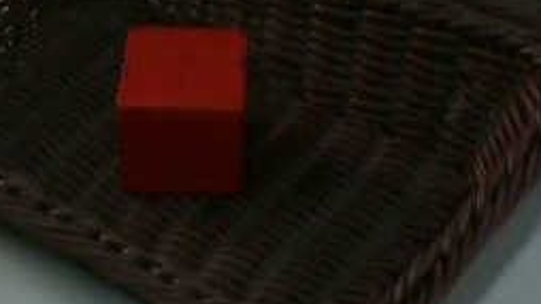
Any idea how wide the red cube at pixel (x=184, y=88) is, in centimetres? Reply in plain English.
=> To fit around the red cube at pixel (x=184, y=88), the fingers should spread 4.8 centimetres.
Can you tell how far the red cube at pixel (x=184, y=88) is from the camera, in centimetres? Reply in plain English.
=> From the lens, the red cube at pixel (x=184, y=88) is about 51.0 centimetres away.
